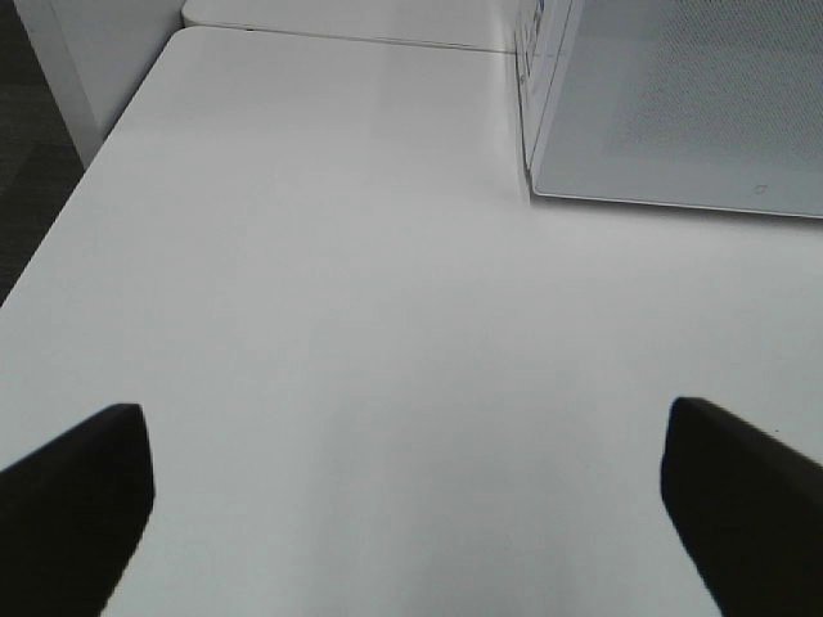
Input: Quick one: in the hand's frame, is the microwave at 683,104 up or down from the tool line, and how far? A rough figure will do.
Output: Approximately 3cm up.
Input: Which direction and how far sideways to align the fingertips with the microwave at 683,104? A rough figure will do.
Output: Estimate: 20cm right.
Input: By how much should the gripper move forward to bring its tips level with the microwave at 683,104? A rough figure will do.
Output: 35cm from the fingertips.
